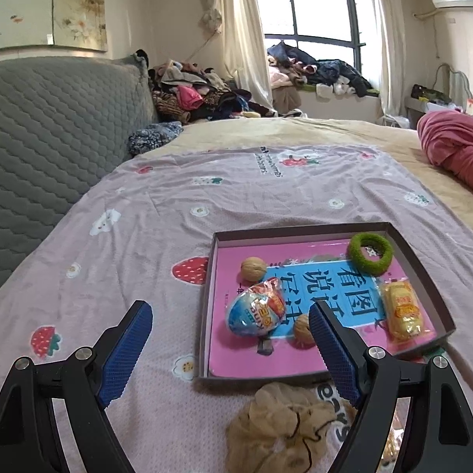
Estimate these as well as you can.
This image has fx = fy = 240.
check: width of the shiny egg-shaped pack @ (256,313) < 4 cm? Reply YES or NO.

NO.

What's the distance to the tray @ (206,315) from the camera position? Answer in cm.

26.4 cm.

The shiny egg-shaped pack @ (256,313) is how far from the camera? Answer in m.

0.233 m.

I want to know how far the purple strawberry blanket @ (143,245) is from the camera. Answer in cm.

40.3 cm.

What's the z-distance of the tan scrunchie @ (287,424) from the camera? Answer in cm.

14.2 cm.

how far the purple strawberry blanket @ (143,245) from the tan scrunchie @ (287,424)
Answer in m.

0.354 m.

